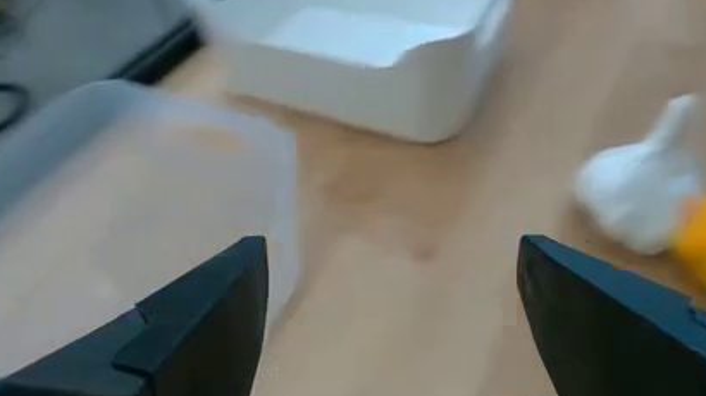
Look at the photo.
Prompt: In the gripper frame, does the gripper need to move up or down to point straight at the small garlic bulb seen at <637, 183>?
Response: You'd move down.

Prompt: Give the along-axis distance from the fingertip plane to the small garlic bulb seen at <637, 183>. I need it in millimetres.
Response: 147 mm from the fingertips.

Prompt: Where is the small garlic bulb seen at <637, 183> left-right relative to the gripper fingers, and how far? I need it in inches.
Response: Best guess: 5.0 in right.

